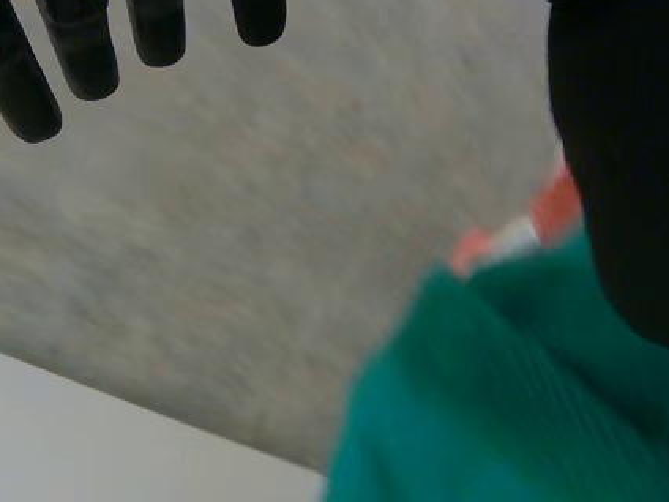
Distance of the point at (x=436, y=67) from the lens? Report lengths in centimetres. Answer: Close to 50.6 centimetres.
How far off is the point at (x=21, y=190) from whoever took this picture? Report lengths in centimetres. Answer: Estimated at 45.9 centimetres.
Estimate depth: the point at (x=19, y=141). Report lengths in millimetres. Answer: It's about 456 millimetres away.
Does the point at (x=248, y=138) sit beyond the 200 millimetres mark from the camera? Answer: yes
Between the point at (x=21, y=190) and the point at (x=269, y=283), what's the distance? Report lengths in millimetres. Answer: 206 millimetres or so.
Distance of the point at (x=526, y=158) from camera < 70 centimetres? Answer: yes
